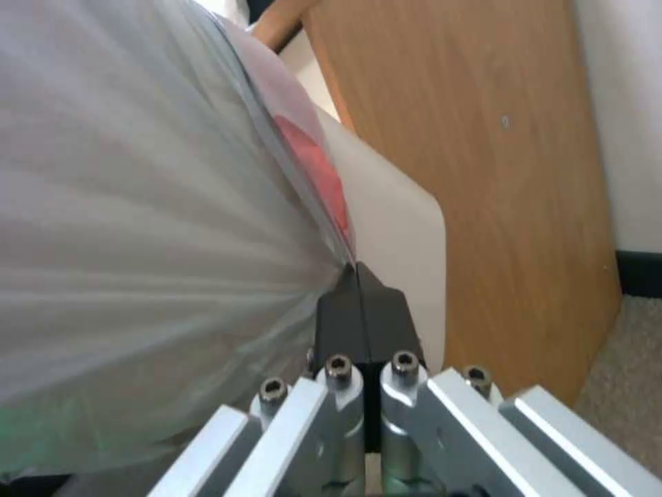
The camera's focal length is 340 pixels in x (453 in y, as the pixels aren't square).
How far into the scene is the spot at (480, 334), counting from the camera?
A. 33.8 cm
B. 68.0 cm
A

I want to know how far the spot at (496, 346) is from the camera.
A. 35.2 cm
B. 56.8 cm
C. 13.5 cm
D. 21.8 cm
A

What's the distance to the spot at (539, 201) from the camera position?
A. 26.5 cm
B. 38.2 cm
B

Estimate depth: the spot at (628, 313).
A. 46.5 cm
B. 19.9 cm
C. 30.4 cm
A

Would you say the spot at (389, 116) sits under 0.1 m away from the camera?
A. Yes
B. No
B

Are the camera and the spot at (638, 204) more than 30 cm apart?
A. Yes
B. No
A

